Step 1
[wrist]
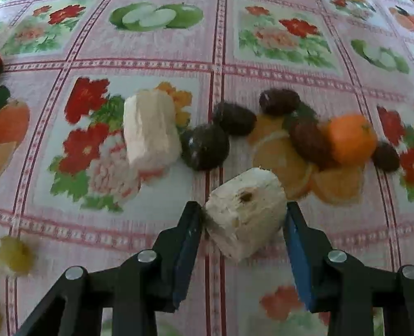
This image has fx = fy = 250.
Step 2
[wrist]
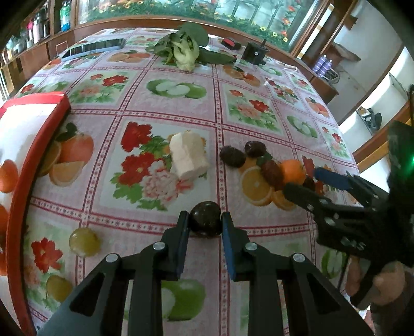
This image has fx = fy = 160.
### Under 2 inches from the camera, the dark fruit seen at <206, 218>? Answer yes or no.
No.

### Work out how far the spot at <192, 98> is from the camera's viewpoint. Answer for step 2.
7.7 inches.

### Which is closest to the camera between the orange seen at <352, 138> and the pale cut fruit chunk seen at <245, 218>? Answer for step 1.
The pale cut fruit chunk.

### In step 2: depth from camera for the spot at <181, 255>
3.1 inches.

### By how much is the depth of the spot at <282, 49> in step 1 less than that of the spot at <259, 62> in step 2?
6.3 inches.

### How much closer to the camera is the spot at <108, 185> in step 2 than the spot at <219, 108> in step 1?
1.0 inches.

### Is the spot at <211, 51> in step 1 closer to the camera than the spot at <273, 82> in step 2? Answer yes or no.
Yes.

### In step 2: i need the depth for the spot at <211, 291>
4.0 inches.

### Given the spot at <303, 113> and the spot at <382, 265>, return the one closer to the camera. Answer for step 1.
The spot at <382, 265>.

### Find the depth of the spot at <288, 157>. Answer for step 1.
5.9 inches.

